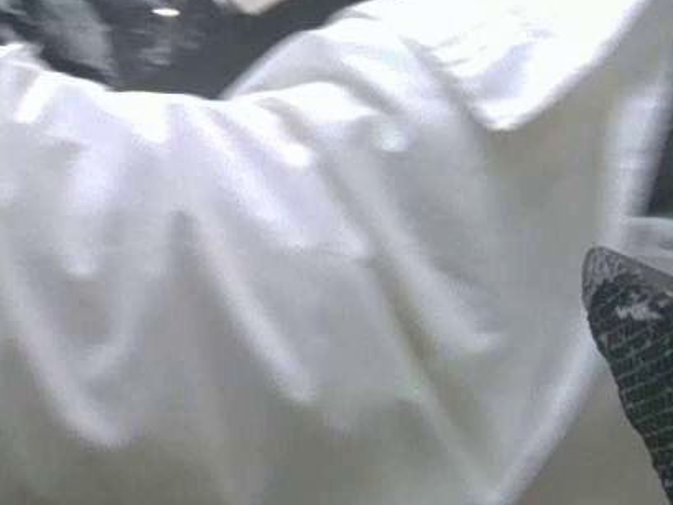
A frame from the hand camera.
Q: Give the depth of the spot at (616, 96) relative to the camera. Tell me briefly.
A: Close to 44 cm.
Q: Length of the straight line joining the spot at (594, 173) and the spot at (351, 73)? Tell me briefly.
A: It's about 13 cm.
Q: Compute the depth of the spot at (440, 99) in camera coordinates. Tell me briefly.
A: Looks like 43 cm.
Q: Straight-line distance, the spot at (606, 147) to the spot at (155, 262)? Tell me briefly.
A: 24 cm or so.
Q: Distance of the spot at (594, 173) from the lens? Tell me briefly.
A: Maybe 44 cm.
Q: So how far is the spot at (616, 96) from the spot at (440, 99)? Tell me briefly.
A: It's about 9 cm.
